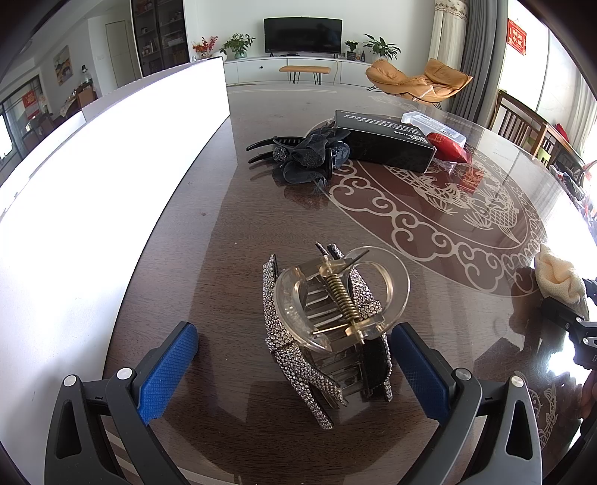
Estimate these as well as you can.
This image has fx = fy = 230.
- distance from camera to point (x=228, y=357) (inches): 4
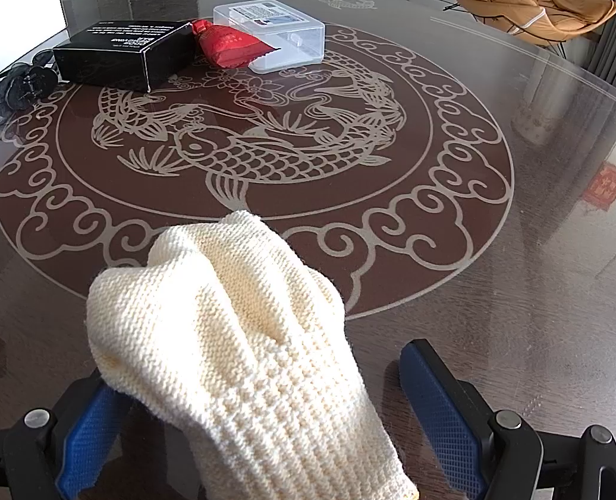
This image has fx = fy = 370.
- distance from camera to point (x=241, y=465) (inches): 3
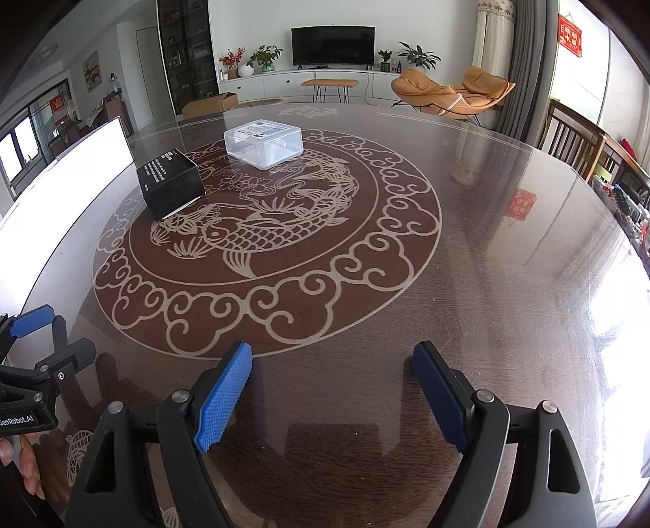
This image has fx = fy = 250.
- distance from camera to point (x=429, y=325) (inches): 5
